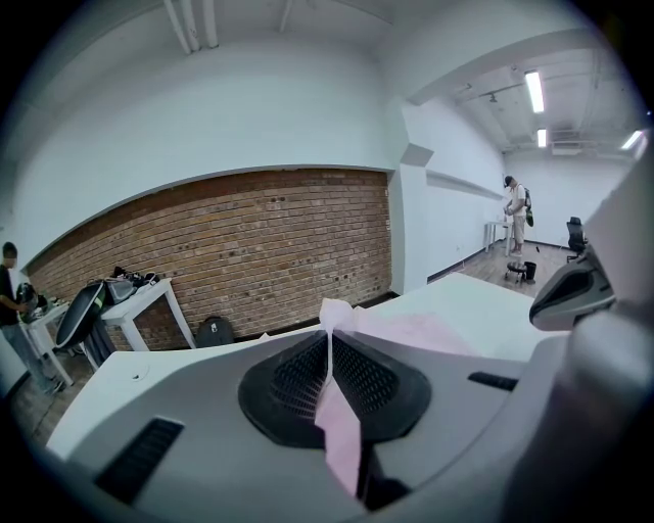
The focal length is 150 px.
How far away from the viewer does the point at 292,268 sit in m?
1.267

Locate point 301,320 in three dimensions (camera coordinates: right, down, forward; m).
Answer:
(-0.234, 0.602, 1.389)

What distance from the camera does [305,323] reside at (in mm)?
1409

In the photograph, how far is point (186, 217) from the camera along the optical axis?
88.9 cm

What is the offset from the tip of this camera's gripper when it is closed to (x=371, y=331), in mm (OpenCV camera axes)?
(82, 98, 176)

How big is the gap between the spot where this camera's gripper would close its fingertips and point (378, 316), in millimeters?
273

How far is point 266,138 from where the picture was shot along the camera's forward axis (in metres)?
0.893

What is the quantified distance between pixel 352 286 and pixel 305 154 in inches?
49.01

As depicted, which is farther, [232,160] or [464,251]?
[464,251]

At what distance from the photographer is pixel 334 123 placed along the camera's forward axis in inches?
40.67

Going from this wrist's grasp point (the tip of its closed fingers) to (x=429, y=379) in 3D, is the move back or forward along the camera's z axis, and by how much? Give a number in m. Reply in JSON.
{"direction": "back", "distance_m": 0.062}

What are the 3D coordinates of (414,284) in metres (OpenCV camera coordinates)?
(0.993, 0.314, 1.595)

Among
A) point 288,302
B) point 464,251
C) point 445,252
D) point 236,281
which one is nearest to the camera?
point 236,281

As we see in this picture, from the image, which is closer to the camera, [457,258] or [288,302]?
[288,302]

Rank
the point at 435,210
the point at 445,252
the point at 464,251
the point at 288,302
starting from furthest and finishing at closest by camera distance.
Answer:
the point at 464,251 → the point at 445,252 → the point at 435,210 → the point at 288,302

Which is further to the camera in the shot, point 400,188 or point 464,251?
point 464,251

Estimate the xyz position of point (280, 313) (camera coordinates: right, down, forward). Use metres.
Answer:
(-0.411, 0.503, 1.297)

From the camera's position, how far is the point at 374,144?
46.99 inches

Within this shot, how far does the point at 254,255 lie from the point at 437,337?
119.6 centimetres

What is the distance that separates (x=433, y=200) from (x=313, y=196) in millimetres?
1684

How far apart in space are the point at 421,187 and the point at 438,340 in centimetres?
165.2

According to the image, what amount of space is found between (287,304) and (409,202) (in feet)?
4.922

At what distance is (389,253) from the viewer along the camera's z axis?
163.0 cm

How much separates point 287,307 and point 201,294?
731 mm

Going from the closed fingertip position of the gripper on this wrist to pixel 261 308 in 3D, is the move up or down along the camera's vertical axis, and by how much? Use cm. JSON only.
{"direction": "down", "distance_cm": 39.5}

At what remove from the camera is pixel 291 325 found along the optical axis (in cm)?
136.0

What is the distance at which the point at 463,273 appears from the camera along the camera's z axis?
203.9 centimetres
